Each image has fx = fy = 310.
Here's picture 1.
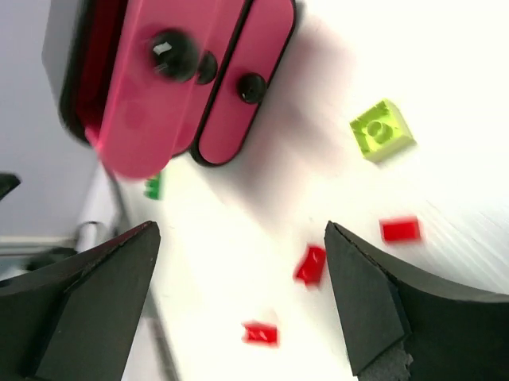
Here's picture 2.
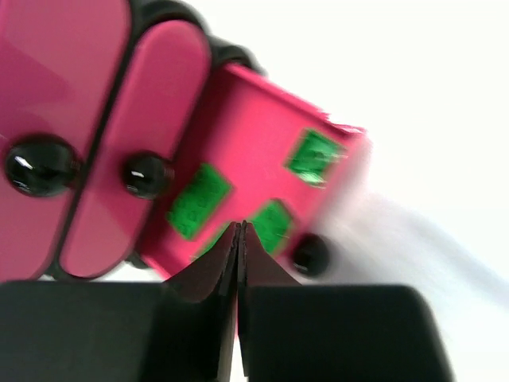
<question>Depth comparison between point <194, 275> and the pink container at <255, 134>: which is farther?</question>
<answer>pink container at <255, 134></answer>
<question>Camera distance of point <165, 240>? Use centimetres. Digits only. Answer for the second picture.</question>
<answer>28</answer>
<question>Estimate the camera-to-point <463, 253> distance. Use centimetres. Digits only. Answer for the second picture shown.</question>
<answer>18</answer>
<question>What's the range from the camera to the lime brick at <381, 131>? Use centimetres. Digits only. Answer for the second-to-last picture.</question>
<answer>21</answer>
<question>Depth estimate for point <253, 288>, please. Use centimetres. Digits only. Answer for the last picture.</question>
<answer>3</answer>
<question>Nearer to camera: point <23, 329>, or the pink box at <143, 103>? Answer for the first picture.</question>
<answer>point <23, 329></answer>
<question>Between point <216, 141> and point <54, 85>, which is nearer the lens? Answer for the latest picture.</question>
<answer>point <54, 85></answer>
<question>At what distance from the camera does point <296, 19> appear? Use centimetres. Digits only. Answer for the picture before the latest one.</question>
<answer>32</answer>
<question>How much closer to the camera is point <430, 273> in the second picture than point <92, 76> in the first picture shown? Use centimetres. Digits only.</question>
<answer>5</answer>
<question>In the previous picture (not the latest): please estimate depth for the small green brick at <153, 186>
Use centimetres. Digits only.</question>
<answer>53</answer>
